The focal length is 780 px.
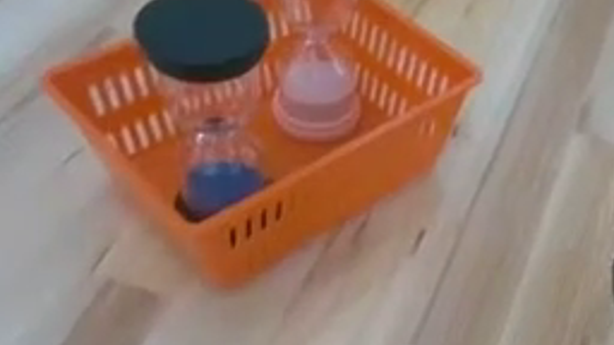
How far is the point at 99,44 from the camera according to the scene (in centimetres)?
45.9

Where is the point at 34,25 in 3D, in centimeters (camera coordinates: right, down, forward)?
(-14.2, -7.8, 47.1)

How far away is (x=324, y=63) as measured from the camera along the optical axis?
384 mm

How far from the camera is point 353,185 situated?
13.28 inches

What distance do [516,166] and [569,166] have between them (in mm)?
28

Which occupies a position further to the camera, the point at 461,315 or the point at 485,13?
the point at 485,13

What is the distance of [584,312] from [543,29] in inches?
8.40

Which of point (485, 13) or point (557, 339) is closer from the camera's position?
point (557, 339)

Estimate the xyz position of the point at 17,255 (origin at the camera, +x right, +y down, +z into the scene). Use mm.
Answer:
(-117, 36, 355)

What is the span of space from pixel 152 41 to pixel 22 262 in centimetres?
12.2

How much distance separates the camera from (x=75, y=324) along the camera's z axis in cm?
32.8

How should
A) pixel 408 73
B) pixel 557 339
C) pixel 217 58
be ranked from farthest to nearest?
1. pixel 408 73
2. pixel 557 339
3. pixel 217 58

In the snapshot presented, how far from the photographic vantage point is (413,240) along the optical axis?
35.2cm

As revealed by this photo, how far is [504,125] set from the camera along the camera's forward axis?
0.406 metres

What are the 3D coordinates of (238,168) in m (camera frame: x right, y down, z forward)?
(-0.026, -0.001, 0.335)

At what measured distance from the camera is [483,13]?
1.579 feet

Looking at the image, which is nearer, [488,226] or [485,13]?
[488,226]

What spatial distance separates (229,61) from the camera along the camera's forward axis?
283 millimetres

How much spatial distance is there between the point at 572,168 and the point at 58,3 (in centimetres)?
30.2

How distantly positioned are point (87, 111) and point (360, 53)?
5.14 inches

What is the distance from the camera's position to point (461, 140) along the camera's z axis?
399 millimetres

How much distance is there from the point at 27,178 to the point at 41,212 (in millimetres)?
23

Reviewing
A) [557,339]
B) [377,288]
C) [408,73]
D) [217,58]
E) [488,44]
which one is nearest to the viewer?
[217,58]
